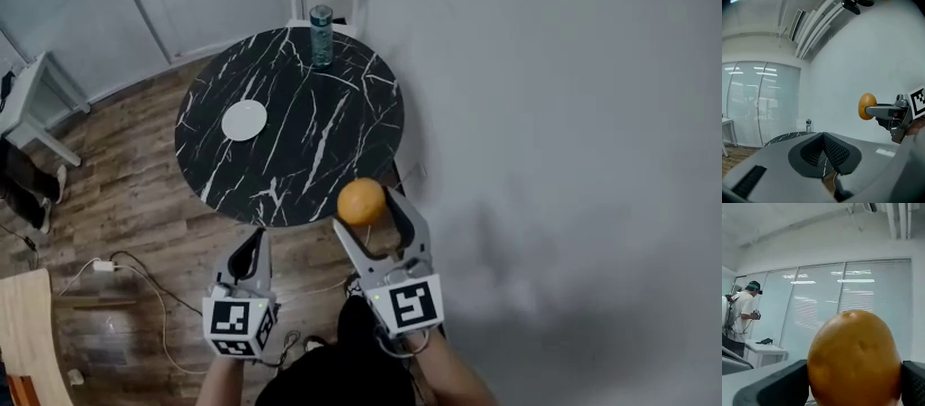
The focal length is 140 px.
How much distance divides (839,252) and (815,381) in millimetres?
2497

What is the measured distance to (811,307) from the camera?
238.4cm

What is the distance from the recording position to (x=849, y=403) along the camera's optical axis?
0.067 meters

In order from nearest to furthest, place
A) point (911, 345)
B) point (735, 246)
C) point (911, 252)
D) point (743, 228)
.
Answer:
point (911, 345), point (911, 252), point (743, 228), point (735, 246)

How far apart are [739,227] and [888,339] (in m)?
4.683

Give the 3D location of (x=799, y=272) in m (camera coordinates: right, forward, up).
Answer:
(-0.500, 2.797, 0.648)

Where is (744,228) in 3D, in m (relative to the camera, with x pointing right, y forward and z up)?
(-2.321, 3.437, 2.064)

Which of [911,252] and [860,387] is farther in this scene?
[911,252]

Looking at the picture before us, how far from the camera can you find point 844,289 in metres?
2.130

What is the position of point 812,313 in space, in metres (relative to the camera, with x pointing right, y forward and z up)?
(-0.192, 2.347, -0.145)

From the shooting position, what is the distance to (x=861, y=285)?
1990mm

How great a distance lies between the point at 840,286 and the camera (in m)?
2.184

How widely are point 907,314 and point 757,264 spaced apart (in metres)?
3.997

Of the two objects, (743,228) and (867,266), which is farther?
(743,228)

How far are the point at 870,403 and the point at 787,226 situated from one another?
363.2 cm

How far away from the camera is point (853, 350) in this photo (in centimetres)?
6.9

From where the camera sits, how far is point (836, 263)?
2.350m

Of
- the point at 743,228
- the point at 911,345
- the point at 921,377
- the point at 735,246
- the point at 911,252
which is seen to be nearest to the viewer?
the point at 921,377

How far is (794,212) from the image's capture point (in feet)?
8.809

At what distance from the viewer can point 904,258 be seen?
1.686 metres

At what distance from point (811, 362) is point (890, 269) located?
6.706 feet

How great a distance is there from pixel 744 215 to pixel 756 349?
3.108 m

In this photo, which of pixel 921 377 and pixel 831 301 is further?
pixel 831 301
